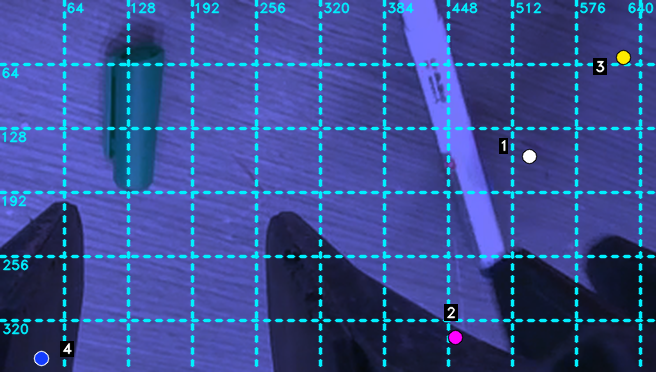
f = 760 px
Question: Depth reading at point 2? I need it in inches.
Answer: 3.4 in or so.

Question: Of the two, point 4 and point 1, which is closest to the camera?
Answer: Point 4 is nearer.

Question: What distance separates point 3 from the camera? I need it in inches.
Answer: About 9.1 in from the camera.

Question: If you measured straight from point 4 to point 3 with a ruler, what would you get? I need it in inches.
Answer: Roughly 7.4 in.

